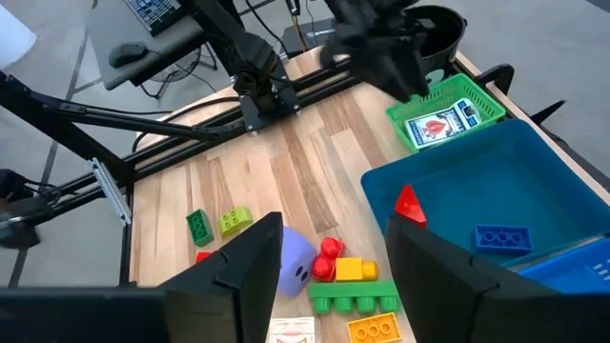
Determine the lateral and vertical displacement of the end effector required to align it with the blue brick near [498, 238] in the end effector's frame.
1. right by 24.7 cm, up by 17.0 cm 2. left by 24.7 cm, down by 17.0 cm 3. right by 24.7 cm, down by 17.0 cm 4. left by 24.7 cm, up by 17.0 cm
3. right by 24.7 cm, down by 17.0 cm
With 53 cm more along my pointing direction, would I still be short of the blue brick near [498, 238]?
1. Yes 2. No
2. No
